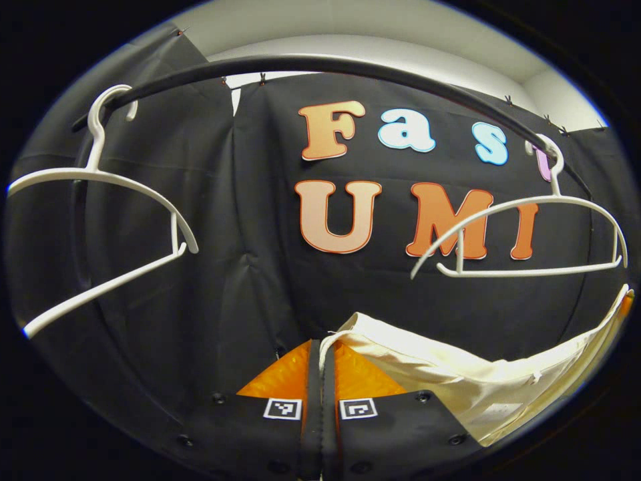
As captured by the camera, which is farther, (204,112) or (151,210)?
(204,112)

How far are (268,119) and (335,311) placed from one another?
1009 mm

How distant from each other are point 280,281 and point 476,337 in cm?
99.8

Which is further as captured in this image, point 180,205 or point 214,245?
point 214,245

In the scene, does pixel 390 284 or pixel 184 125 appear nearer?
pixel 184 125

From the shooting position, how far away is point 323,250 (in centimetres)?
80.8

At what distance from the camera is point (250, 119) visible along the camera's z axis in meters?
0.831

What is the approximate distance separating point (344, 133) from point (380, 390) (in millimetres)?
882

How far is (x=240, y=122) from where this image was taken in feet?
2.731

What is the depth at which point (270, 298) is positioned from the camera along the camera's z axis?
88.3 centimetres

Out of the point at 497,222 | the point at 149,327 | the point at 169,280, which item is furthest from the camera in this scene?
the point at 497,222

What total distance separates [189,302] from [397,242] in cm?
76.0

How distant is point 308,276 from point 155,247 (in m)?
0.571

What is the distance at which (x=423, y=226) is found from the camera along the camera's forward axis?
707 millimetres

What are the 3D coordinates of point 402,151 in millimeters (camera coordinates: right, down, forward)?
(312, -385, 710)

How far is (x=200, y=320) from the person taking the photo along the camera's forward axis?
607 mm

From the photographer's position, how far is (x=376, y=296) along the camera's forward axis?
2.543ft

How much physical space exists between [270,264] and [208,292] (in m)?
0.300

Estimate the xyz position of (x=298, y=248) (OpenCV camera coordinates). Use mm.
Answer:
(-86, 34, 840)

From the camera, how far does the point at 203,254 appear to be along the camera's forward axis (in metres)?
0.671

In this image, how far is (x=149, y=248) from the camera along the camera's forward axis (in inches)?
17.17

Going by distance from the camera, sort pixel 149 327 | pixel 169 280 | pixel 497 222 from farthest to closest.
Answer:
pixel 497 222 → pixel 169 280 → pixel 149 327

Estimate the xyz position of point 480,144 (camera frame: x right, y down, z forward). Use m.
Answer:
(0.695, -0.478, 0.640)
